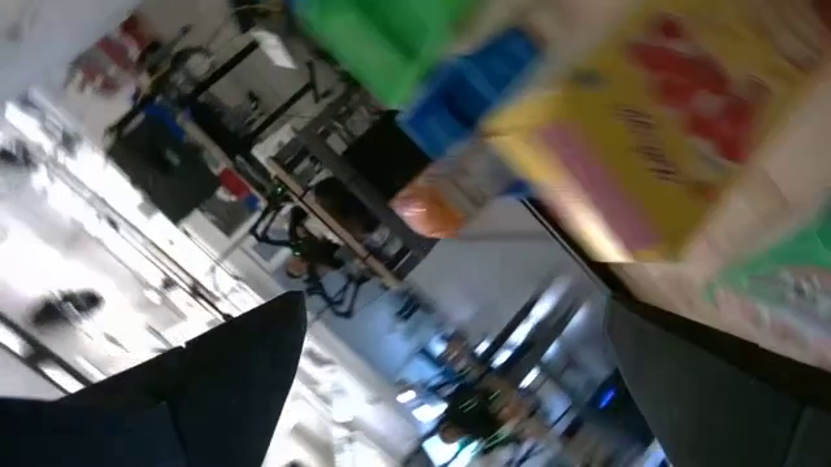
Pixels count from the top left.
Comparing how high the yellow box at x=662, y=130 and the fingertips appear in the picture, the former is higher.
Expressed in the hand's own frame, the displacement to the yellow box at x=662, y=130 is 6.9 centimetres right, 4.2 centimetres up and 4.3 centimetres forward.
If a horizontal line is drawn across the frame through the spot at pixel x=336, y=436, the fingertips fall above it.
